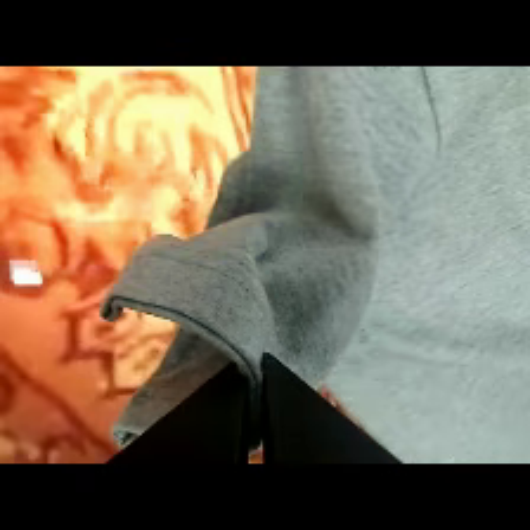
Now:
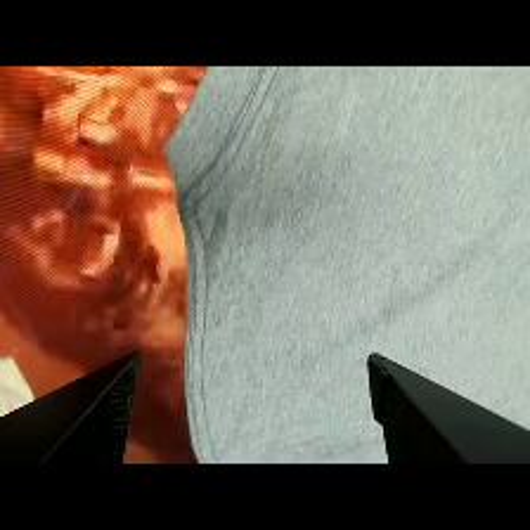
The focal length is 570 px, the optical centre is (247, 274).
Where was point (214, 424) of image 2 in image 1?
out of view
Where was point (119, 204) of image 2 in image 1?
out of view
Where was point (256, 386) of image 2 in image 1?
out of view
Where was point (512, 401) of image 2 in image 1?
out of view
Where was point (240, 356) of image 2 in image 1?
out of view
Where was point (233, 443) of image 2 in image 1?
out of view
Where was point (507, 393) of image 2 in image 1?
out of view
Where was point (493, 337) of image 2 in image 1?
out of view
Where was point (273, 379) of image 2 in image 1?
out of view
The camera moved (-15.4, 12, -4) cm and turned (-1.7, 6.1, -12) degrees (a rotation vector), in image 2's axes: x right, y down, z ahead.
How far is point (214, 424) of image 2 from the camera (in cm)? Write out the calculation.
Same point in image 1: out of view, so can't triangulate
Depth ≈ 33.4 cm
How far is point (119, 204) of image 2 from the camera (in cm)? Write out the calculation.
Same point in image 1: out of view, so can't triangulate
Depth ≈ 26.1 cm
